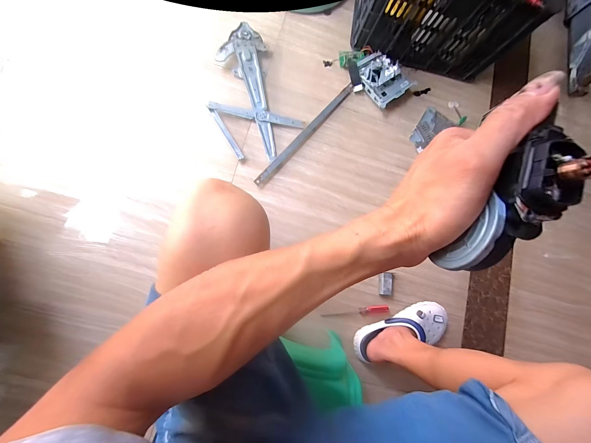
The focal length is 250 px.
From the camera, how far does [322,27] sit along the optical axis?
0.892 metres

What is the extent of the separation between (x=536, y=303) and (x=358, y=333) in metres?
0.681

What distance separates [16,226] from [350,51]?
46.70 inches

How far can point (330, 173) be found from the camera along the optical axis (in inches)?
31.84

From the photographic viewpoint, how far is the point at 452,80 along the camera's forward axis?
3.106 feet

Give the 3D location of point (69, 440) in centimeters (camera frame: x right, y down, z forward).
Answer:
(-12.2, 11.9, 13.7)

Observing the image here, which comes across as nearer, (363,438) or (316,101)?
(363,438)

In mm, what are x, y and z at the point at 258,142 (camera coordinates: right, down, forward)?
(-117, -245, 790)

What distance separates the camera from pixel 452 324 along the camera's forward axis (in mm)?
796

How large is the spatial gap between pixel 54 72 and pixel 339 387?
122.0 centimetres

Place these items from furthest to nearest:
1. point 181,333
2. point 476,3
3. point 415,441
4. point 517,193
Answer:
point 476,3
point 415,441
point 181,333
point 517,193

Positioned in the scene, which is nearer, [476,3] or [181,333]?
[181,333]

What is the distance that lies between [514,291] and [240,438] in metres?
0.982

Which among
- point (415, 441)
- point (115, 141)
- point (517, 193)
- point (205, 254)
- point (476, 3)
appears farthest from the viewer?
point (115, 141)

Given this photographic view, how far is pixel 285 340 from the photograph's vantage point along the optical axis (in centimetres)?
52.9

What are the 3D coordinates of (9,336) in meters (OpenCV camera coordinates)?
(-0.862, 0.347, 0.763)

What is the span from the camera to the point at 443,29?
2.562 ft

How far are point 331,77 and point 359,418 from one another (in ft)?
3.058

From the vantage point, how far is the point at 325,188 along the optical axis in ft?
2.621

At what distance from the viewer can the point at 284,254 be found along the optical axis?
188 mm

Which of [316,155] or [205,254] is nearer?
[205,254]

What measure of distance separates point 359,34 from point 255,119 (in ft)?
1.512

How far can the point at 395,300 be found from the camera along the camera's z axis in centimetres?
79.4
